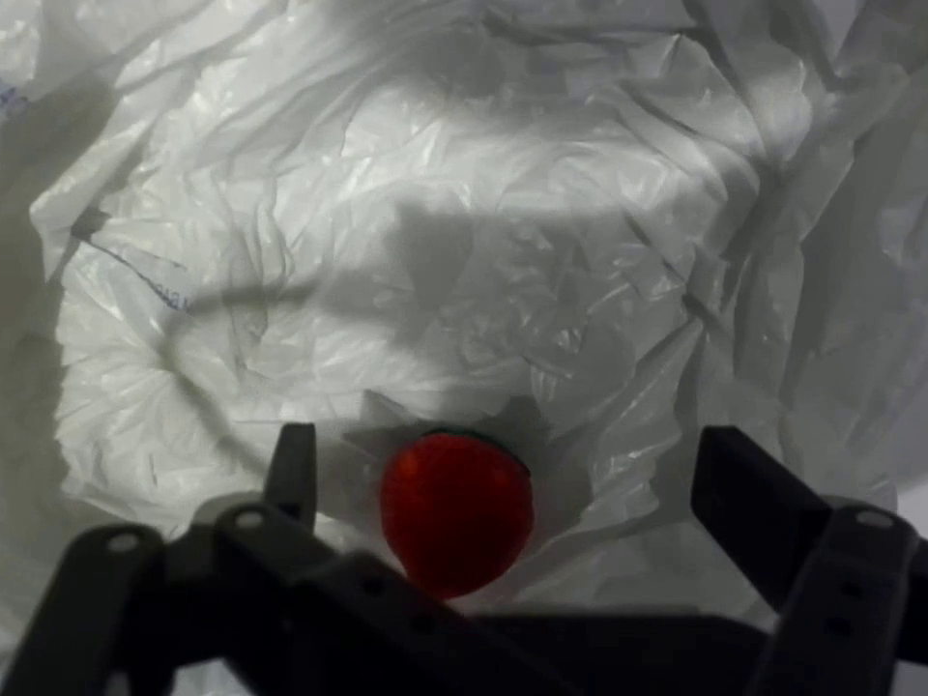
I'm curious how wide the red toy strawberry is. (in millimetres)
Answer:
46 mm, roughly.
